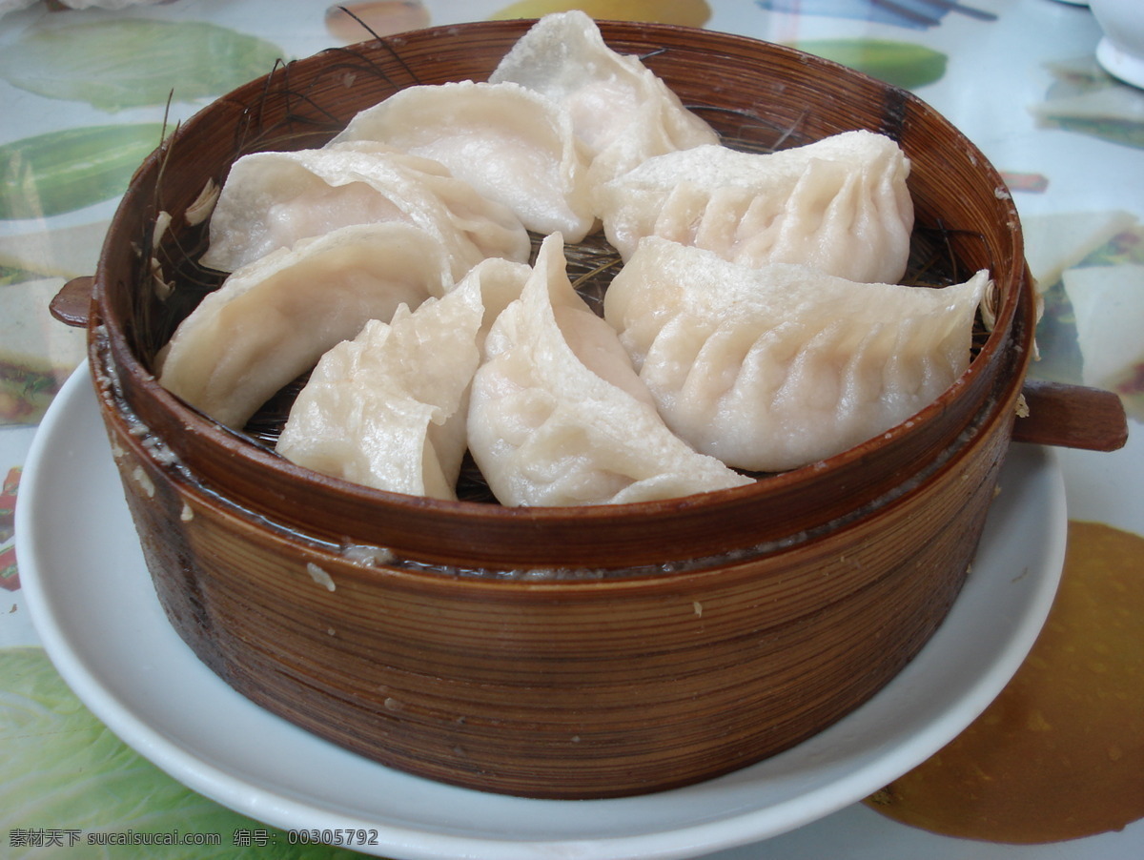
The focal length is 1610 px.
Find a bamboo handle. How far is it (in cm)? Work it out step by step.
Location: (1071, 417)
Opposite edges: (1018, 418), (1127, 424)
Size in pixels = sqrt((1127 - 1018)^2 + (424 - 418)^2) = 109 px
Real size: about 2.4 cm
Depth = focal length * real size / size in pixels = 1610 * 2.4 / 109 = 35.4 cm
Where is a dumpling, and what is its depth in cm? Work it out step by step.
Location: (783, 350)
Opposite edges: (622, 337), (968, 364)
Size in pixels = sqrt((968 - 622)^2 + (364 - 337)^2) = 347 px
Real size: about 7.1 cm
Depth = focal length * real size / size in pixels = 1610 * 7.1 / 347 = 32.9 cm
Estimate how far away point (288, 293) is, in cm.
35.2
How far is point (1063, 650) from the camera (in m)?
0.38
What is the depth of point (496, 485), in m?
0.32
